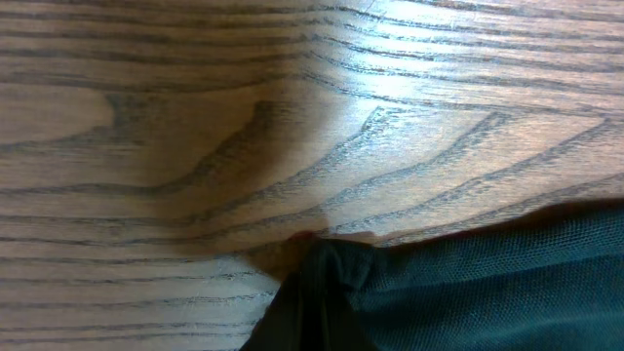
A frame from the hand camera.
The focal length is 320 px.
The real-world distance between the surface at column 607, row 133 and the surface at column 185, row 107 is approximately 11.6 cm.
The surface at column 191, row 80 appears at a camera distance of 7.7 cm.
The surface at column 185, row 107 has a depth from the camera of 7.9 cm.
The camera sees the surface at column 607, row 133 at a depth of 8.9 cm.
